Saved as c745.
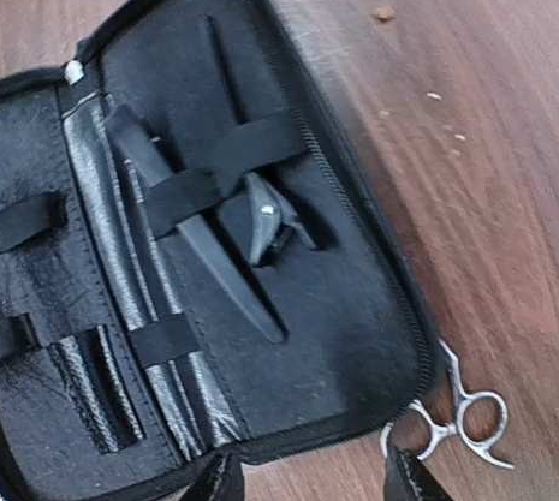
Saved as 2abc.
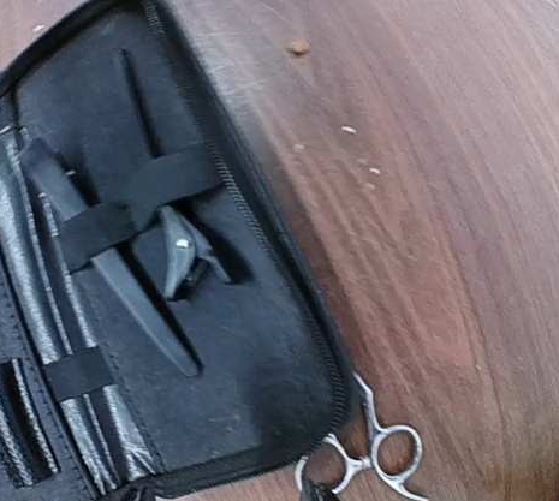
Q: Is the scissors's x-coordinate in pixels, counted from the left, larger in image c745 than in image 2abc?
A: yes
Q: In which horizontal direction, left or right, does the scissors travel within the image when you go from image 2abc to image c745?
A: right
